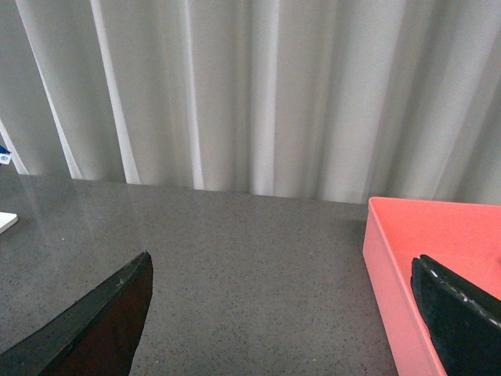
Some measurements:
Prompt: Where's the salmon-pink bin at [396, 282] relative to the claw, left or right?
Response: right

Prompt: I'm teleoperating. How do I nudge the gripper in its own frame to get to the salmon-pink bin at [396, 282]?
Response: Right 0.163 metres, down 0.204 metres, forward 0.187 metres

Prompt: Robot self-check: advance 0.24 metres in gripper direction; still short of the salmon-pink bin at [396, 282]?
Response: No

